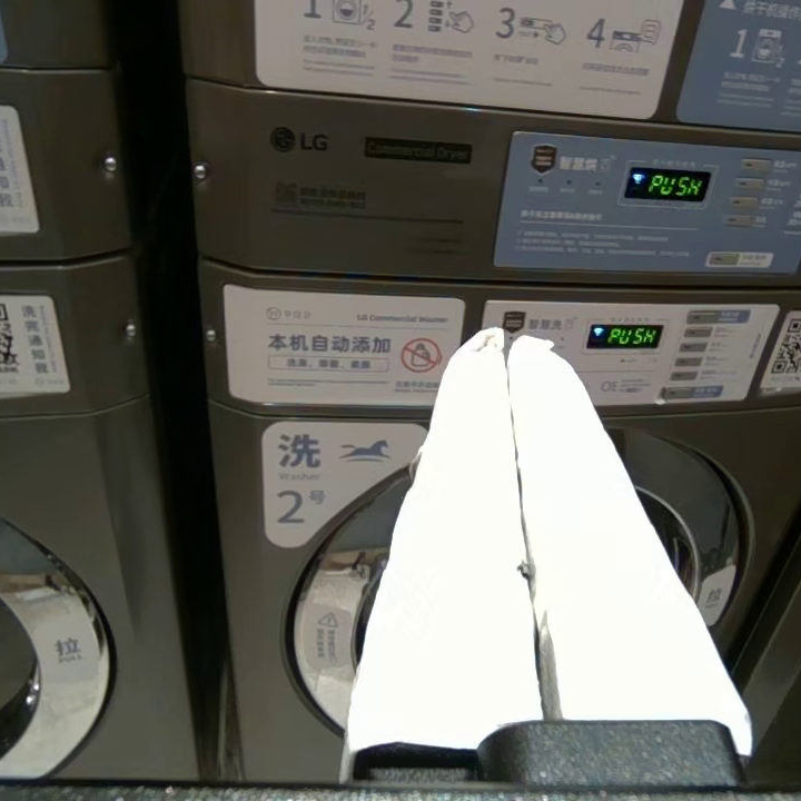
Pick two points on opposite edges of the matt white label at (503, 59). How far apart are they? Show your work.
Actual size ~ 28.5 cm
Edges: (257, 59), (669, 59)
Size in pixels = 669 - 257 = 412 px
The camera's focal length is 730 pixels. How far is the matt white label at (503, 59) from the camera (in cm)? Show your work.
Distance from the camera = focal length * actual size / size in pixels = 730 * 28.5 / 412 = 50.5 cm
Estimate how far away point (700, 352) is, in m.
0.667
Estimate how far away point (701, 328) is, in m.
0.652
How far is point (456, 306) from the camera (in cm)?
59.5
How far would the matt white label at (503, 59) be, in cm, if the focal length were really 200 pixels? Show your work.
Distance from the camera = focal length * actual size / size in pixels = 200 * 28.5 / 412 = 13.8 cm
